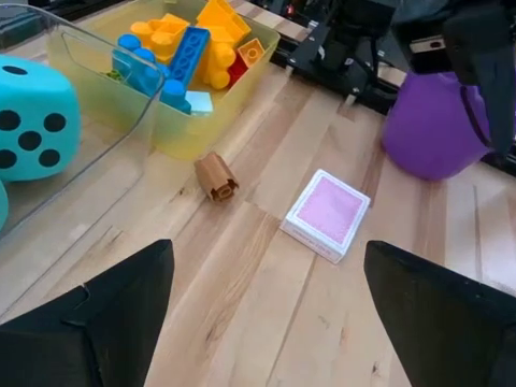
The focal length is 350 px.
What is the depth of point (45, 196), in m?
0.31
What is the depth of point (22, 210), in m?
0.30
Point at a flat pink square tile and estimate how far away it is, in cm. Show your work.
Pixel: (328, 212)
Edge pixels: (298, 198), (355, 232)
Size in pixels = √((355 - 298)² + (232 - 198)²) = 66 px
True size ≈ 6.6 cm
Distance from the camera = focal length · true size / size in pixels = 350 · 6.6 / 66 = 35.0 cm
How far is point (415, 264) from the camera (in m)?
0.09
